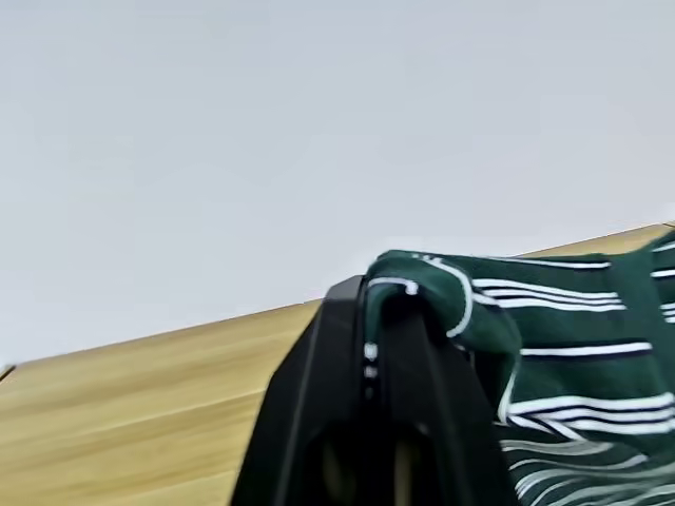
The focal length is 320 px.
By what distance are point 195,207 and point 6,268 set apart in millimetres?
379

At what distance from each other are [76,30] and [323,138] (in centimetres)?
40.2

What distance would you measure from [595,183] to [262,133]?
2.271ft

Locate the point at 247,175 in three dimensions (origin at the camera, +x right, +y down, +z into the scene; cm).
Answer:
(-17.8, -17.2, 57.8)

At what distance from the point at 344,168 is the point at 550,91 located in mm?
406

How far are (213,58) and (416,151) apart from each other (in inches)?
14.63

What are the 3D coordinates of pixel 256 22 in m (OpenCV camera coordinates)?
(-0.137, -0.382, 0.493)

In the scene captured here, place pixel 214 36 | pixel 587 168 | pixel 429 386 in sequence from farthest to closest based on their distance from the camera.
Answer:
1. pixel 587 168
2. pixel 214 36
3. pixel 429 386

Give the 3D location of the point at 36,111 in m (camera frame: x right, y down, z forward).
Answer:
(-0.500, -0.257, 0.507)

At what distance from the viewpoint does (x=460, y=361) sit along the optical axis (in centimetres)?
6.6

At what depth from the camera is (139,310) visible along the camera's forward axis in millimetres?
654

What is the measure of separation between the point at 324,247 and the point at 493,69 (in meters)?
0.440

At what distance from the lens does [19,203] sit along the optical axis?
55.6cm

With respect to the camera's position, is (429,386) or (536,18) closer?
(429,386)

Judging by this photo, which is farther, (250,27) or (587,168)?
(587,168)

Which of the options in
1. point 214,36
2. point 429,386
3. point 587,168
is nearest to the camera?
point 429,386

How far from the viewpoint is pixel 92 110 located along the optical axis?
515 millimetres

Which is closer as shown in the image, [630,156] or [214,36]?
[214,36]

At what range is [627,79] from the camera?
0.599 meters

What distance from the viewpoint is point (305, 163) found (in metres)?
0.583

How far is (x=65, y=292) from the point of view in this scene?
62.4 centimetres

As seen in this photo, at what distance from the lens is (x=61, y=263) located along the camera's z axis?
23.70 inches

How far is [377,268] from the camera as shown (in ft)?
0.272
